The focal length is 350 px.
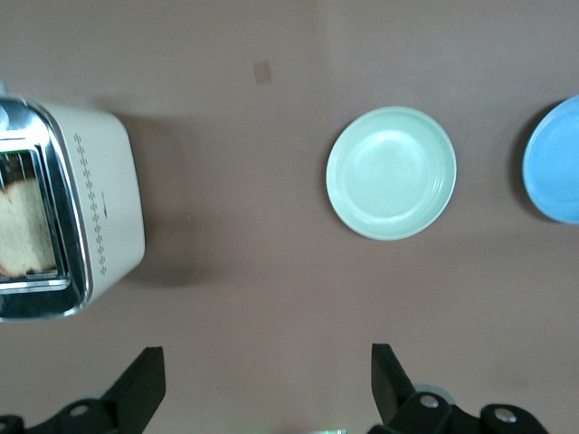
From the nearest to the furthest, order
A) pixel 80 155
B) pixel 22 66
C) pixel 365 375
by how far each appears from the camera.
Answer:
pixel 80 155, pixel 22 66, pixel 365 375

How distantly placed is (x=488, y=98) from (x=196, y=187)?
1.559 ft

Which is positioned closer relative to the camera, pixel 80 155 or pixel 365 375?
pixel 80 155

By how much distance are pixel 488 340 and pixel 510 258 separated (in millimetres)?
156

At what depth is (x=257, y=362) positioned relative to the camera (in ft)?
2.06

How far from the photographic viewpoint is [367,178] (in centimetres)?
55.3

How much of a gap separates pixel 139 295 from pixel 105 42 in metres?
0.40

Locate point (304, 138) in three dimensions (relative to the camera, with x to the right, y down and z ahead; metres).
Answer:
(0.019, -0.127, 0.544)

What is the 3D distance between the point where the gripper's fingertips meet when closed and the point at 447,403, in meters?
0.08

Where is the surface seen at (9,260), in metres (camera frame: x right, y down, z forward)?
(-0.311, 0.044, 0.382)

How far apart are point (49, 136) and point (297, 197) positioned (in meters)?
0.33

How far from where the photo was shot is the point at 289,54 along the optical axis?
0.52 metres

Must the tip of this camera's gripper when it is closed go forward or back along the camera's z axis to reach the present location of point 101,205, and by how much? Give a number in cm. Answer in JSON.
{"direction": "forward", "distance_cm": 26.6}

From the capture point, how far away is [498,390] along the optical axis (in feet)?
2.12

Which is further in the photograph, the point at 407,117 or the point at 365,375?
the point at 365,375

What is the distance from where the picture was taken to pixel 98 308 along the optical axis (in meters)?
0.60

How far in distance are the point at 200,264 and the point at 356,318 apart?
0.28 m

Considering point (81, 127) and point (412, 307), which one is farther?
point (412, 307)

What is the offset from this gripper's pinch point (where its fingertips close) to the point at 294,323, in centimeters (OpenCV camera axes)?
(1.4, 11.7, 44.8)

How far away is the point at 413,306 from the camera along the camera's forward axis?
0.61 meters

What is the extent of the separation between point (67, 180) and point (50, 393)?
0.49m

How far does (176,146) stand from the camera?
0.54 meters

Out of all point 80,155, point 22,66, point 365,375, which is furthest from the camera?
point 365,375

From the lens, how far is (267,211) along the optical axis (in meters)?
0.57

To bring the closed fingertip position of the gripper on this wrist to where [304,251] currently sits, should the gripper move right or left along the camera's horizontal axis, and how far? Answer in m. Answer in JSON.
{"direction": "right", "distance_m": 0.030}

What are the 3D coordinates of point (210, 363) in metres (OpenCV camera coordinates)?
(-0.148, 0.258, 0.628)

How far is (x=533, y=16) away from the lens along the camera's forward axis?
512 mm
